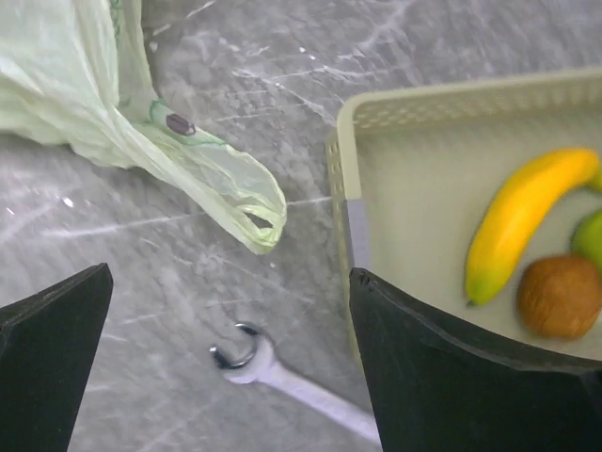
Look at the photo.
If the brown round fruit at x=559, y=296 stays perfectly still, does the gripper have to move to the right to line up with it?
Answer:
Yes.
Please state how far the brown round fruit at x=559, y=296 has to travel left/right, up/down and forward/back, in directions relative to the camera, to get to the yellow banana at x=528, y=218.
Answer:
2 cm to the left; 6 cm up; 0 cm forward.
